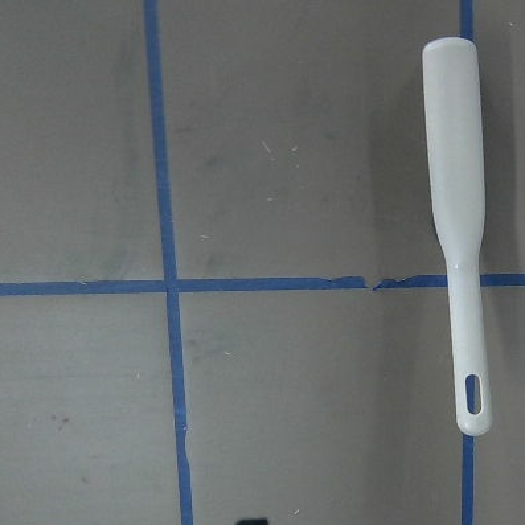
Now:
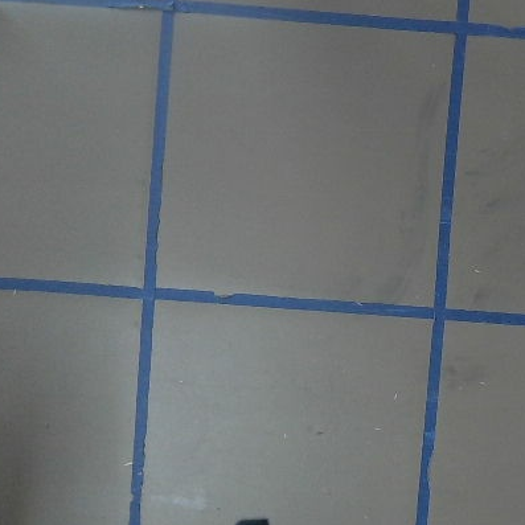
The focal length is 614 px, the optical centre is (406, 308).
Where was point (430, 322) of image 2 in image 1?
[163, 295]
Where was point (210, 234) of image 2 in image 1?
out of view
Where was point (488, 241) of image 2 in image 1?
[212, 203]
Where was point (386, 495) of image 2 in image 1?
[145, 475]
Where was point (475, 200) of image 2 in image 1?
[191, 159]
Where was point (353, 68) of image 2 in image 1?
[34, 23]
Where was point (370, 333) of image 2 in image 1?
[101, 313]
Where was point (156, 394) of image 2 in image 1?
out of view
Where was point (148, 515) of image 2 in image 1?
out of view
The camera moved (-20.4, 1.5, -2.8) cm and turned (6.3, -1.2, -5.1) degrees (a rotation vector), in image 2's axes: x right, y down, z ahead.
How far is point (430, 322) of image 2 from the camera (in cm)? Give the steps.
In image 1: (163, 295)
Lens distortion: small
With the camera's turn undone = (163, 295) rotated by (-6.3, 1.2, 5.1) degrees = (176, 341)
Shift in x = 176 − 430 = -254 px
Pixels from centre = 176 − 406 = -230 px
Depth = (focal length × move right − pixels from centre × move ahead) / shift = (614 × (-20.4) − (-230) × (-2.8)) / (-254) = (-12525.6 − 644) / (-254) = -13169.6 / (-254) = 51.8 cm
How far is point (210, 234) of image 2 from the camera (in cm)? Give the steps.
In image 1: out of view, so can't triangulate
Estimated depth ≈ 51.1 cm
